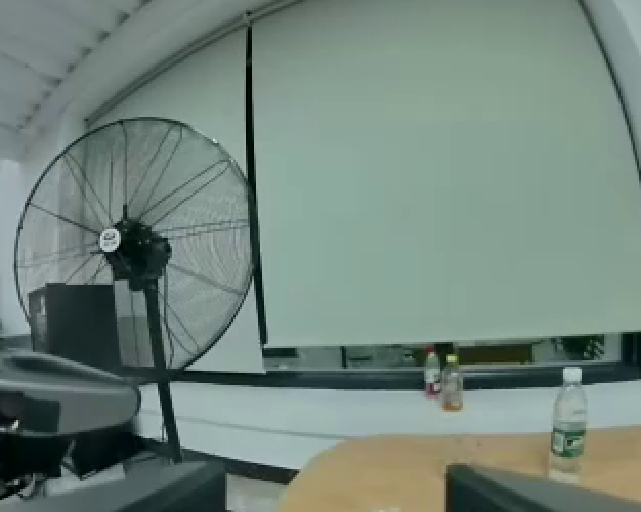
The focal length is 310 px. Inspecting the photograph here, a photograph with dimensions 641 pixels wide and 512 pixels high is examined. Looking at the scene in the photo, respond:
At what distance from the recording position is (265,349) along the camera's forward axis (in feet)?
4.89

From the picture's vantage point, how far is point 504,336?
3.587ft

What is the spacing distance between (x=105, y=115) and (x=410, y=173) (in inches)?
99.74

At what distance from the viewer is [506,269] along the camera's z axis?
1.12 metres

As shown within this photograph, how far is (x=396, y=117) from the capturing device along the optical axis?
135.2cm

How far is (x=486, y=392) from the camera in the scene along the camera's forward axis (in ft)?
3.72

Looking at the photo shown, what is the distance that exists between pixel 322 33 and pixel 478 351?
181.2 centimetres

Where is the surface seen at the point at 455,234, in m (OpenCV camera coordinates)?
(0.545, -0.099, 1.211)

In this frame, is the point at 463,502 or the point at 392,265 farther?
the point at 392,265

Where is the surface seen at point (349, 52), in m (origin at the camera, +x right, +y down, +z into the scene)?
(0.136, -1.030, 1.472)

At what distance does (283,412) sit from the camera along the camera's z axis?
1.24 metres

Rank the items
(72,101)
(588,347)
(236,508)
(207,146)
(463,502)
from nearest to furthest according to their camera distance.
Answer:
(463,502)
(207,146)
(236,508)
(588,347)
(72,101)

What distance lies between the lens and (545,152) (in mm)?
1105

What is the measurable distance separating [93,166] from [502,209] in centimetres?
144.7

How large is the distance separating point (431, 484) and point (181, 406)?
1.42m

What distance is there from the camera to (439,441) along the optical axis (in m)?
0.68

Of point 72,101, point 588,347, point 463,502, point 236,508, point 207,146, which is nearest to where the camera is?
point 463,502

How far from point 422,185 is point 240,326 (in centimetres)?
110.4

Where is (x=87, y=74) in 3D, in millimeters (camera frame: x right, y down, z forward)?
(-1804, -1501, 2032)

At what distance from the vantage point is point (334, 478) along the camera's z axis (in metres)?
0.57

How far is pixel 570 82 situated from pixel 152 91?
2.48 metres

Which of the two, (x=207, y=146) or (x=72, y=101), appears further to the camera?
(x=72, y=101)

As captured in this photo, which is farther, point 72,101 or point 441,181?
point 72,101
